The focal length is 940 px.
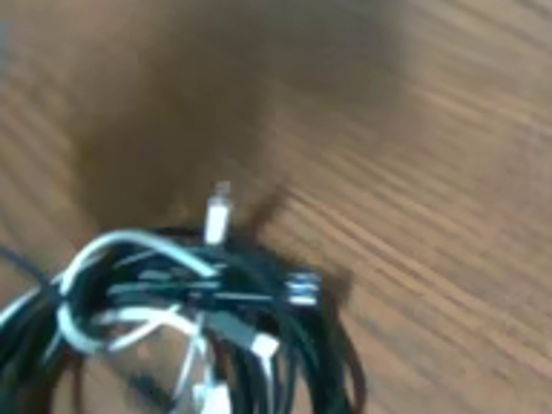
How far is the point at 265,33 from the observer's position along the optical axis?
0.443m

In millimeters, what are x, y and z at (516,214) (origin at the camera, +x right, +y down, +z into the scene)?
(93, 3, 355)

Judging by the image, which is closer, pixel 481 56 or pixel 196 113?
pixel 481 56

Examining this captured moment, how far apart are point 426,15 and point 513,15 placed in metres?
0.038

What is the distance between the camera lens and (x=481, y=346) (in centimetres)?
33.5

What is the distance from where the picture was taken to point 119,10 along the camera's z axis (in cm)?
48.4

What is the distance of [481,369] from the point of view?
1.085 ft

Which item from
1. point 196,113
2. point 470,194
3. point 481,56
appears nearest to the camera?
point 470,194

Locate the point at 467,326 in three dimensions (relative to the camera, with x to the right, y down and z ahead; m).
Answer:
(0.071, 0.044, 0.340)

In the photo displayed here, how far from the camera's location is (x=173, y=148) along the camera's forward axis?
1.403ft

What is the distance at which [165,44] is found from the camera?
1.511 feet

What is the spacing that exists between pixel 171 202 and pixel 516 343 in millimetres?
164

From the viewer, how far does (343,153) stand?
395 millimetres

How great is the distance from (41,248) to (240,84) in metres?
0.117

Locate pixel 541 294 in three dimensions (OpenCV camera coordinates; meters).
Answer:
(0.098, 0.032, 0.336)

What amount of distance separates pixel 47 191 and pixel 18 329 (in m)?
0.079

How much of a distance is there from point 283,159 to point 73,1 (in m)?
0.167

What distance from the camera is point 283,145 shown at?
1.338 feet

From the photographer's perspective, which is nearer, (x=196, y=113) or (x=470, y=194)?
(x=470, y=194)

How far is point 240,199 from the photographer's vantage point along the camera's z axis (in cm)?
40.2

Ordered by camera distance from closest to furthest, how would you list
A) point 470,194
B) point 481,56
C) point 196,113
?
point 470,194 → point 481,56 → point 196,113

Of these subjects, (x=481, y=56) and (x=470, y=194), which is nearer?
(x=470, y=194)

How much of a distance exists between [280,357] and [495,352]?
0.260 ft
